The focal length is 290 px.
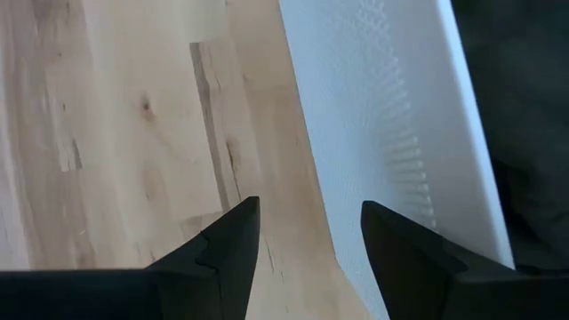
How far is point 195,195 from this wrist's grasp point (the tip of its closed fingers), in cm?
18.6

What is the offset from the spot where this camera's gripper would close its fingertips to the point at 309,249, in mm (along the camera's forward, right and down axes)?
(167, 12, 65)

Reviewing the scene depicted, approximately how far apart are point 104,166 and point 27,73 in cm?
11.1

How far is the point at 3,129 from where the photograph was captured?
10.03 inches

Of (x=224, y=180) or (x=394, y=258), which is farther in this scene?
(x=224, y=180)

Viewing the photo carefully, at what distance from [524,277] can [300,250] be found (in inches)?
9.51

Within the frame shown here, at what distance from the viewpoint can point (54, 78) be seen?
10.37 inches

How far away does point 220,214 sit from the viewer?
26.9 centimetres

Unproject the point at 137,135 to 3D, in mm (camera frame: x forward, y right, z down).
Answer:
(267, -139, -24)

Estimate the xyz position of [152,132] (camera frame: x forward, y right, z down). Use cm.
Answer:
(26.9, -12.5, -2.8)

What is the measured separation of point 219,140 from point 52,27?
0.617ft

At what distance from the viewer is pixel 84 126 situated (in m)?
0.26

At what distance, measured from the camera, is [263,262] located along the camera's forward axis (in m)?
0.27

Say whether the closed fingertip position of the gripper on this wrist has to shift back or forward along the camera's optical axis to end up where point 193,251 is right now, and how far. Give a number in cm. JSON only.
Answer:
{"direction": "back", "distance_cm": 4.4}

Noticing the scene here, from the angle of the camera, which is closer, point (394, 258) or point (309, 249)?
point (394, 258)

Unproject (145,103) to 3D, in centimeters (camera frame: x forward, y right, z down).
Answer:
(27.1, -13.3, -5.5)

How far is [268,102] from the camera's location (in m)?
0.28

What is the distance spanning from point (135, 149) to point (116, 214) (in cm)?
6.1

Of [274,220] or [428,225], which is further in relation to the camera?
[274,220]

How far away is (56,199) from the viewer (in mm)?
254

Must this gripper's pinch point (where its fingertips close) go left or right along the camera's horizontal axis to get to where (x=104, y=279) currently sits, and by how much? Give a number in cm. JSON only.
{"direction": "left", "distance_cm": 3.3}

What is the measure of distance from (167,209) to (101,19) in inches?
7.58

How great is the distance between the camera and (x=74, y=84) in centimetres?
26.5

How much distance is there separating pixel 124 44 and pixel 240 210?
26.3 centimetres

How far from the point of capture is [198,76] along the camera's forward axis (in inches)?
10.97
